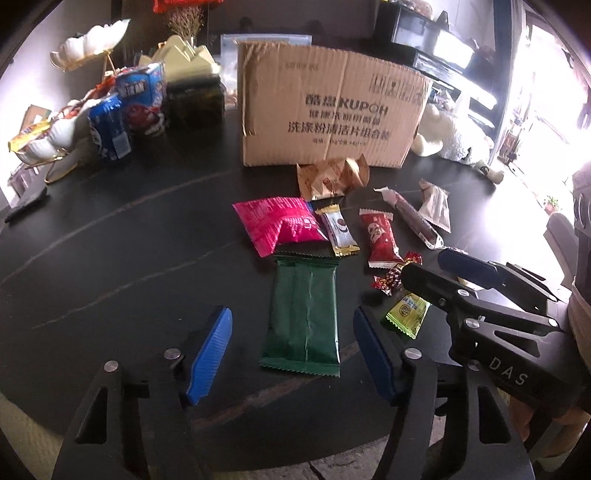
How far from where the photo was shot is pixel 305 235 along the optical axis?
7.52 inches

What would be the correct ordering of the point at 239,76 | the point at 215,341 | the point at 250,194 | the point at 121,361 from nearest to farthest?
the point at 215,341 < the point at 121,361 < the point at 239,76 < the point at 250,194

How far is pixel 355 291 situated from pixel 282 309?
0.063 m

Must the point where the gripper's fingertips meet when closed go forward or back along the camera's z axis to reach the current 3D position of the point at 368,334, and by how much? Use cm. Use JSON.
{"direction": "back", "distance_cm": 3.8}

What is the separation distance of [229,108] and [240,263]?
0.392 meters

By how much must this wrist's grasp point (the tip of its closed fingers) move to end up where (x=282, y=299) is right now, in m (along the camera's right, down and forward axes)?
(-0.007, 0.000, 0.030)

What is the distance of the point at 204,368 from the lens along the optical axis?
0.243 feet

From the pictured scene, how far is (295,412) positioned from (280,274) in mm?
101

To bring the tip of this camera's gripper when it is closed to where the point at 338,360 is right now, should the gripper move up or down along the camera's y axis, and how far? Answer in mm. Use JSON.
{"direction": "down", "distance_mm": 39}

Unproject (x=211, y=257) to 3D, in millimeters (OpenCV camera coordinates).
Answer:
(-69, 6, 183)

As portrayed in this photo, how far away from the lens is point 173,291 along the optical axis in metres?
0.161

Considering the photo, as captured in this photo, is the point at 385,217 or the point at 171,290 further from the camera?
the point at 385,217

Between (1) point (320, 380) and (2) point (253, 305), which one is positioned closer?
(1) point (320, 380)

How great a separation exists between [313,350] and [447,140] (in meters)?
0.464

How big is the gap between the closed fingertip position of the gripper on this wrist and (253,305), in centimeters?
4.4

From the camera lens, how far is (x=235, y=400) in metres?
0.121

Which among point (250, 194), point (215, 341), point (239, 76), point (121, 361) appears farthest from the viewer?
point (250, 194)

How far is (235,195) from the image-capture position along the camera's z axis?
232 mm

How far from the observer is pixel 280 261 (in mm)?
179

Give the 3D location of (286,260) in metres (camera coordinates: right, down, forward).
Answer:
(-0.005, 0.008, 0.180)

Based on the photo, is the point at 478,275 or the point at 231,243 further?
the point at 231,243

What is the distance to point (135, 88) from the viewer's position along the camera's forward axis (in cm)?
22.3

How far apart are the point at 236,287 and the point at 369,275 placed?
0.112 metres

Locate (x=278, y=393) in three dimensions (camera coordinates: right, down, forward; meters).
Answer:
(-0.009, 0.093, 0.127)

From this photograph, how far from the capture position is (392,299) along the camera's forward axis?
0.176 m

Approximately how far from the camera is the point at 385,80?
0.180 m

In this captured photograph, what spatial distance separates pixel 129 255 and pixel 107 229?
59 mm
